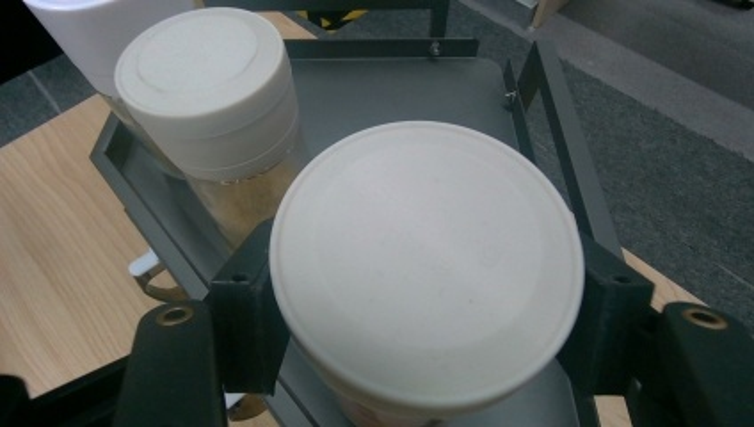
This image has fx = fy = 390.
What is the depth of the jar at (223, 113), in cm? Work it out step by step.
Actual size ≈ 5.3 cm
Endpoints: (167, 156), (289, 64)
Size in the image = √((289 − 167)² + (156 − 64)²) = 153 px
Depth = focal length × actual size ÷ size in the image = 390 × 5.3 ÷ 153 = 13.5 cm
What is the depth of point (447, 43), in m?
0.319
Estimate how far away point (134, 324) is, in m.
0.365
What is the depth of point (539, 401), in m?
0.205
